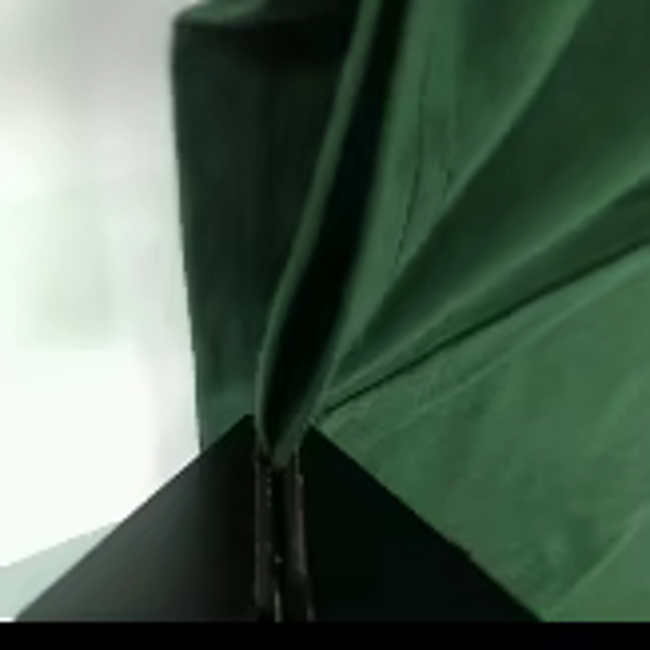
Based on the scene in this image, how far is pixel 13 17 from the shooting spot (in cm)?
14.6

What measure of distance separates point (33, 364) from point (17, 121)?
0.049 m

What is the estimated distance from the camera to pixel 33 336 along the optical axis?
0.582ft

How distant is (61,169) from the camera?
0.535 feet

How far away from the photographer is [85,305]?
0.179 meters

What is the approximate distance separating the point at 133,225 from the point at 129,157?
1.4 centimetres

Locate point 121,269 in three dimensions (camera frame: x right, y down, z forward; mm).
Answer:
(-38, -11, 180)

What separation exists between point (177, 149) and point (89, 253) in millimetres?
25

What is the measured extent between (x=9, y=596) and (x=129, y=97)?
0.114 metres

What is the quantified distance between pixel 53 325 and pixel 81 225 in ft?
0.068

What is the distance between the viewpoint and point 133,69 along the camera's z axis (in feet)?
0.526

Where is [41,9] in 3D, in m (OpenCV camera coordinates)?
(-0.044, -0.050, 0.148)

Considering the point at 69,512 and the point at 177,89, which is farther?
the point at 69,512

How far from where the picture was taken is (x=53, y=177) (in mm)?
163

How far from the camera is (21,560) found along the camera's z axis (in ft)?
0.671

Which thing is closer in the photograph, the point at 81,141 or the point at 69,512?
the point at 81,141

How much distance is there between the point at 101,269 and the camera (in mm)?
177

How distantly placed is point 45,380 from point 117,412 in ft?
0.061

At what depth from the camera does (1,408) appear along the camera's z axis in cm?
18.2

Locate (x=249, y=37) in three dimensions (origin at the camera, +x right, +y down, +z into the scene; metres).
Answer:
(-0.013, -0.050, 0.166)

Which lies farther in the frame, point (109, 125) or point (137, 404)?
point (137, 404)
